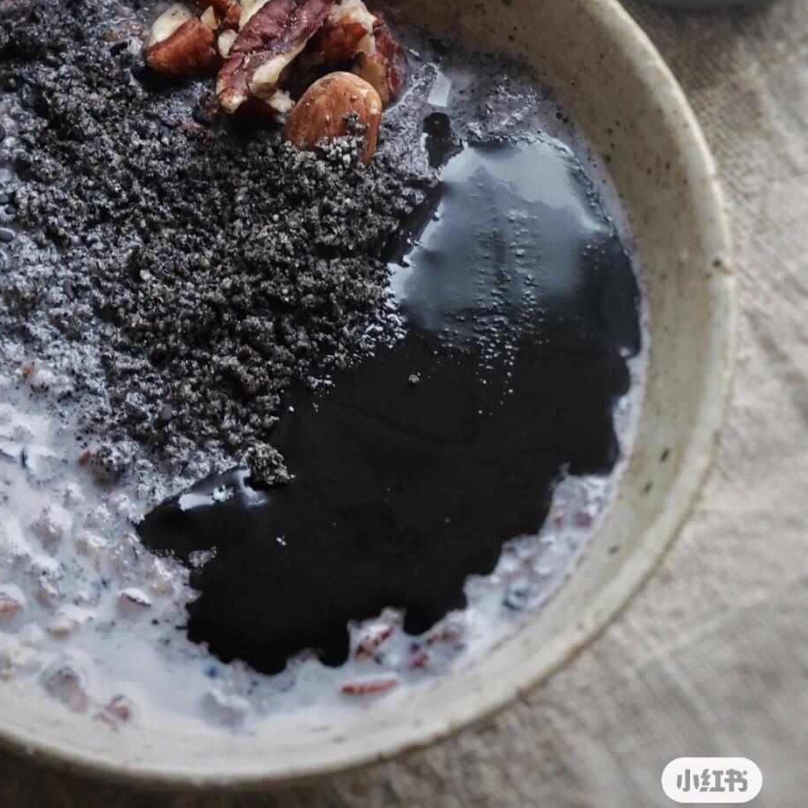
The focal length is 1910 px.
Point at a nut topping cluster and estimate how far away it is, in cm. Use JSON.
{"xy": [287, 52], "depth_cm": 29.1}
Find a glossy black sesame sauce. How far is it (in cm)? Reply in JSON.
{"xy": [427, 416], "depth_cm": 27.7}
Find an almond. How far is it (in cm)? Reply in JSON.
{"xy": [335, 113], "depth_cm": 28.8}
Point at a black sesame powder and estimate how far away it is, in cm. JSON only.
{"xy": [175, 240], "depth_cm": 28.6}
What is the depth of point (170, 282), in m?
0.283
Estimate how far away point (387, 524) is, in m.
0.272
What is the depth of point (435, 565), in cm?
27.0
